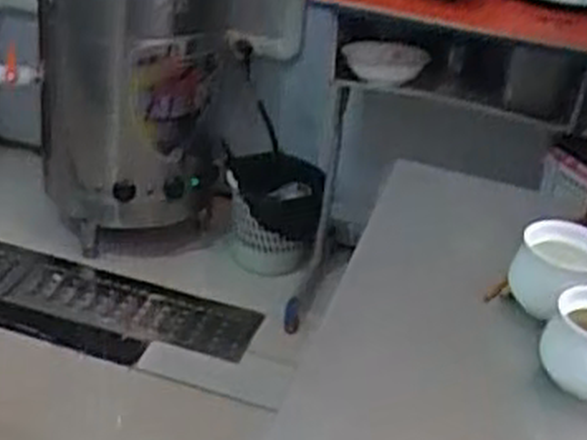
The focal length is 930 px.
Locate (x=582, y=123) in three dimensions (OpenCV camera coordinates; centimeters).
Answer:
(60.0, -20.0, 198.7)

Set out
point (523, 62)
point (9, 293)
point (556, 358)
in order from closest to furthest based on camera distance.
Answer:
point (556, 358), point (523, 62), point (9, 293)

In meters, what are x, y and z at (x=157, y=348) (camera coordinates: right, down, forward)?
(-0.321, 0.304, 2.183)

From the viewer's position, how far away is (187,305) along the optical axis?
230.7cm

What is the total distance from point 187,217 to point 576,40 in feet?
3.451

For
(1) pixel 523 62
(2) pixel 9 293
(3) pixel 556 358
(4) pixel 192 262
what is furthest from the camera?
(4) pixel 192 262

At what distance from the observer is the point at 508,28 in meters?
1.927

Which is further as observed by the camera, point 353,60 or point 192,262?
point 192,262

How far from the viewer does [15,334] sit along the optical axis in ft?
7.104

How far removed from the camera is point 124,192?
236.3cm

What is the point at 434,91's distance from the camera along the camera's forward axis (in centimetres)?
209.3

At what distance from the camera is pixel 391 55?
2060 mm

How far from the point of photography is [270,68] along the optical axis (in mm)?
2610

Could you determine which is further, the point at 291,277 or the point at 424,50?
the point at 291,277

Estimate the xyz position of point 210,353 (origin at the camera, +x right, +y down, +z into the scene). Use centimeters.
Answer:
(-19.5, 31.4, 217.7)

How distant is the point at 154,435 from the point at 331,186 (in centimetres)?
76.6

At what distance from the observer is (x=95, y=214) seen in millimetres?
2400

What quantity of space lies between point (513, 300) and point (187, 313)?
1448 mm

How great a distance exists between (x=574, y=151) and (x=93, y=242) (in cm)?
121.4

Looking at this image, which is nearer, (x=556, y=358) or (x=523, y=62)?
(x=556, y=358)

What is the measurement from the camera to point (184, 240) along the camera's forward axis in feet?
8.049

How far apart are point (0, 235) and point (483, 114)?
4.301ft

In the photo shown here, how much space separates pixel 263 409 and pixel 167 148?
68.9 centimetres
